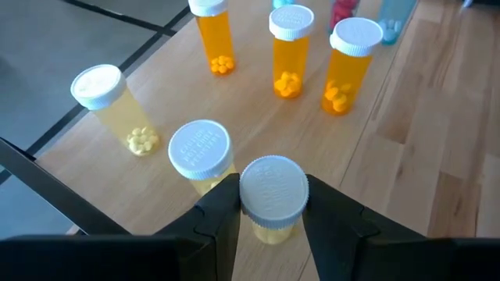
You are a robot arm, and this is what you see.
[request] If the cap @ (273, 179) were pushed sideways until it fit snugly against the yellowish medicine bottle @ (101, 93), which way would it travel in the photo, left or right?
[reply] Left.
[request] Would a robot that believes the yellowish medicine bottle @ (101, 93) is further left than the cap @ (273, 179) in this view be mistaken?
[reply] No.
